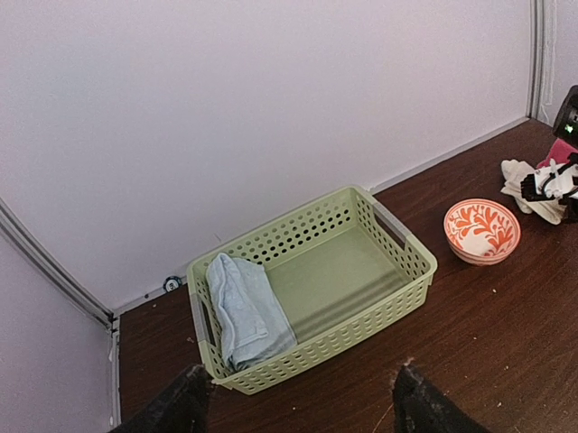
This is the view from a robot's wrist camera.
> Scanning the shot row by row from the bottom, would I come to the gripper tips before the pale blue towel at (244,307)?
yes
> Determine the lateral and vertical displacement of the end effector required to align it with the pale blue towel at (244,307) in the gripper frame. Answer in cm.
left: 7.1 cm; down: 16.6 cm
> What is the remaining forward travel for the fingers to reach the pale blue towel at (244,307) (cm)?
around 24.0 cm
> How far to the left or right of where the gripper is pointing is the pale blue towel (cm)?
left: 7.1 cm
